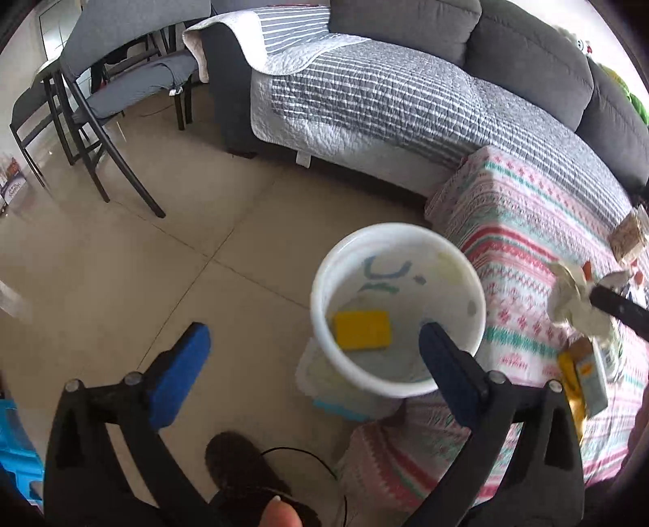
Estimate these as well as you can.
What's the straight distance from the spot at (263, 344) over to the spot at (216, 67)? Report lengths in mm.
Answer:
~750 millimeters
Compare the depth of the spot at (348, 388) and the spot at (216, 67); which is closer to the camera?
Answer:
the spot at (348, 388)
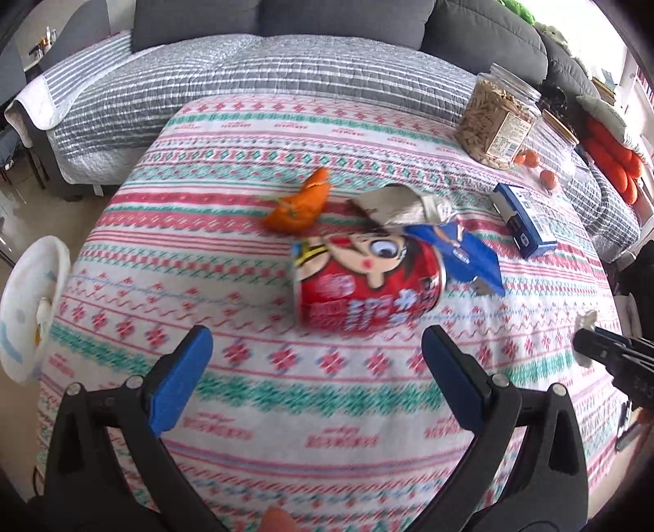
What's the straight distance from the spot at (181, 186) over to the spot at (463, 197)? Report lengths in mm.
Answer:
~286 millimeters
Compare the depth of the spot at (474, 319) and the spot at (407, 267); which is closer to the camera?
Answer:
the spot at (407, 267)
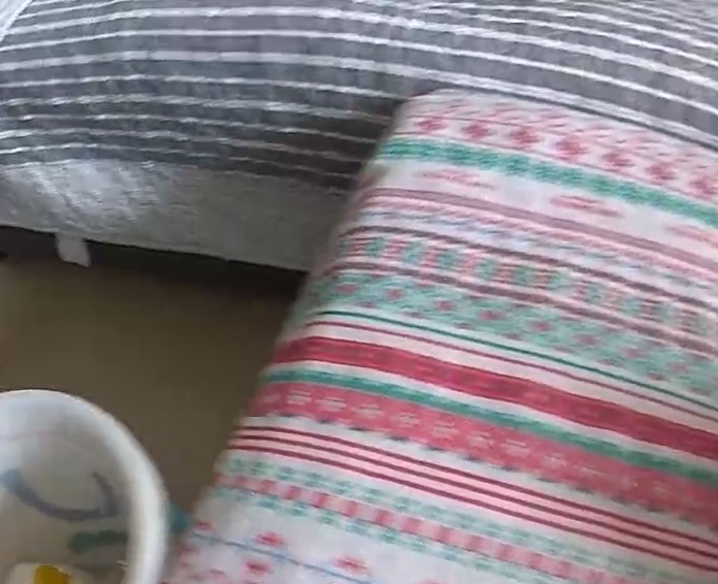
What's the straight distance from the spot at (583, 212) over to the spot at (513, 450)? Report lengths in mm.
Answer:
~158 millimeters
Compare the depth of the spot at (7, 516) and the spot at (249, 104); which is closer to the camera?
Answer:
the spot at (7, 516)
